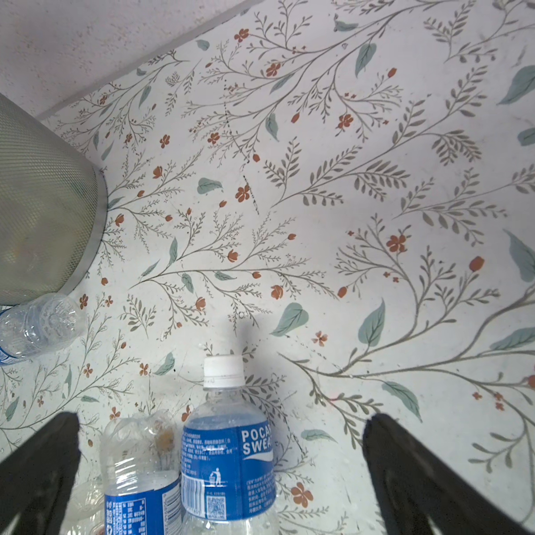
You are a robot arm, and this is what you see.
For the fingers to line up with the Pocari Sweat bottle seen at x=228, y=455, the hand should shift two millimetres to the right.
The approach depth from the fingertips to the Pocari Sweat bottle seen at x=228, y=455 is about fifty-five millimetres.
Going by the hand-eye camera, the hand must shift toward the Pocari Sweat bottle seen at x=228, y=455 down.
